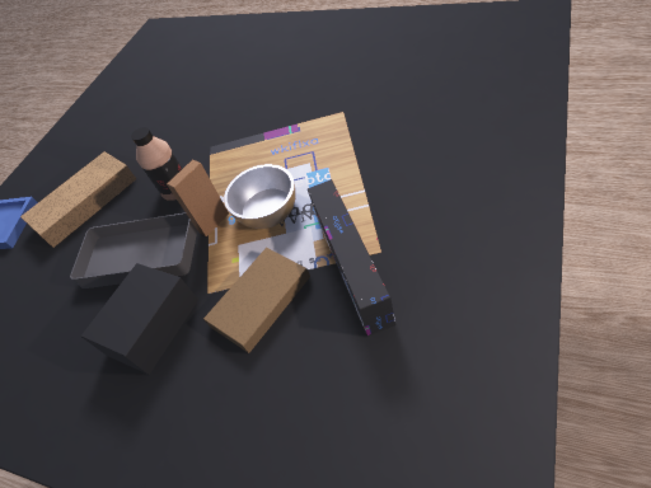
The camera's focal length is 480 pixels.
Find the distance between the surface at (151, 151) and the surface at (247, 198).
Approx. 166 mm
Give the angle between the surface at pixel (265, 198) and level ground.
Approx. 0 deg
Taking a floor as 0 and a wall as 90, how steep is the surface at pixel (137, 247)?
Approx. 0 deg
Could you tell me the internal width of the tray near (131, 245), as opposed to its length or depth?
Approx. 99 mm
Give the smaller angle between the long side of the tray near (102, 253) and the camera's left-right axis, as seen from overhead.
Approx. 1 deg
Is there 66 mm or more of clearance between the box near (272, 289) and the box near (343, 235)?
Nope
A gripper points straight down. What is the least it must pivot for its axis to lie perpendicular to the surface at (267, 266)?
Approx. 0 deg
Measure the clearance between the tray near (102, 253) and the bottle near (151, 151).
Approx. 62 mm
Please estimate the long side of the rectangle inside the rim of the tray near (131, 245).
Approx. 181 mm
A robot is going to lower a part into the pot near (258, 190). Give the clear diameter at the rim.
Approx. 104 mm
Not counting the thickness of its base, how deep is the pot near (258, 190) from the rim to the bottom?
Approx. 40 mm
